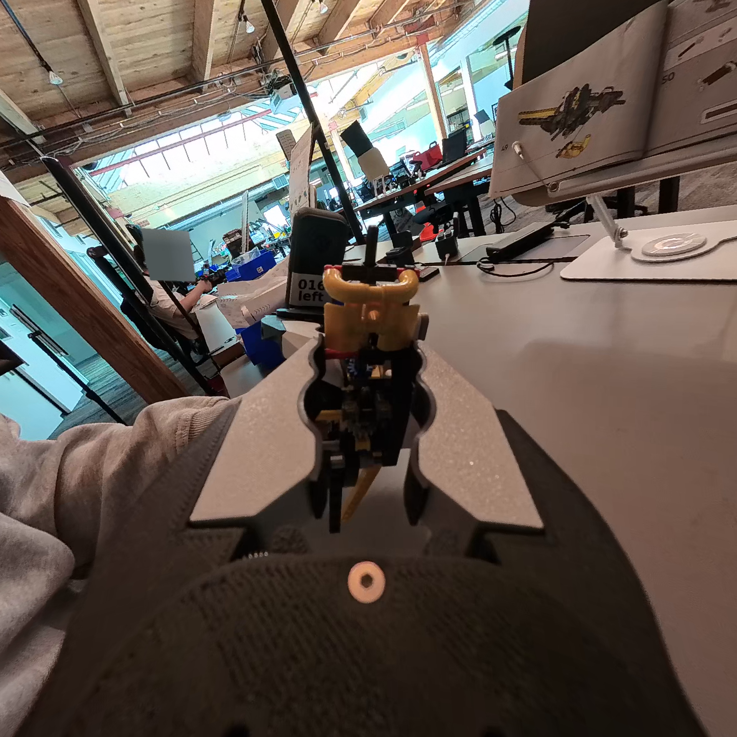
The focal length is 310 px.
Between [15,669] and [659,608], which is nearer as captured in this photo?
[659,608]

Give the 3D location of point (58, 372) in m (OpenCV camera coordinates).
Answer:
(-4.691, 0.067, 4.680)

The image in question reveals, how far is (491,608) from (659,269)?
0.523 metres

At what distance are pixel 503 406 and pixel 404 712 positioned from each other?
1.023 feet

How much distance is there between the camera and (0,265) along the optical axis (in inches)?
171.37

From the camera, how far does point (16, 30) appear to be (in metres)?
3.022

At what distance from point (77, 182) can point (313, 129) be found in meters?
0.887

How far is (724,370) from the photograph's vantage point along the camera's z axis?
10.02 inches

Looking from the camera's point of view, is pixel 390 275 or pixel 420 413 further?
pixel 390 275

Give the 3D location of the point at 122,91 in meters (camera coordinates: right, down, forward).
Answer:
(-3.239, -3.643, 4.068)

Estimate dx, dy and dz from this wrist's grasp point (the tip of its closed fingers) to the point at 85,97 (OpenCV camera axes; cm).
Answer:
(-396.0, -377.9, 417.2)

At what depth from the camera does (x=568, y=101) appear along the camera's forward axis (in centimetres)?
36.4

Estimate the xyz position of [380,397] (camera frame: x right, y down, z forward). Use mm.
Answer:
(5, 13, 137)

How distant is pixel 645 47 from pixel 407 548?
20.18 inches

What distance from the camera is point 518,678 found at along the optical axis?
0.133ft

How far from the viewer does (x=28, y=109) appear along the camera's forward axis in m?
4.048

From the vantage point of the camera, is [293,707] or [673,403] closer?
[293,707]

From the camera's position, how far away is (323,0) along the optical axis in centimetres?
452.5

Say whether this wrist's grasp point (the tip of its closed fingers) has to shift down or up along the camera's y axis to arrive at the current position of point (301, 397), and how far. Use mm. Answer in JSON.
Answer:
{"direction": "down", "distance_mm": 23}

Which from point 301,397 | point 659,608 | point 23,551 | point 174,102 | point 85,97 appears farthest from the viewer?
point 174,102

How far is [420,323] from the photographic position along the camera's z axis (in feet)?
0.459

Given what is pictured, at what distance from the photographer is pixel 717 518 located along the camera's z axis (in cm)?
18.2

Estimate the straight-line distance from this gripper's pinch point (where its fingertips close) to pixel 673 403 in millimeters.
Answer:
267

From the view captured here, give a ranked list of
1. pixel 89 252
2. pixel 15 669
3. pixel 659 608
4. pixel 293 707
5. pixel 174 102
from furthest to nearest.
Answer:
pixel 174 102 → pixel 89 252 → pixel 15 669 → pixel 659 608 → pixel 293 707

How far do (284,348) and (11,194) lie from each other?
6.840ft

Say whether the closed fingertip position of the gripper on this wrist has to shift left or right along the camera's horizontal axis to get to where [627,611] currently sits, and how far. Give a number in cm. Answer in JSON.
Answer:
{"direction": "right", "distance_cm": 4.2}

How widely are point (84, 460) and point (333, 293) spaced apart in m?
0.324
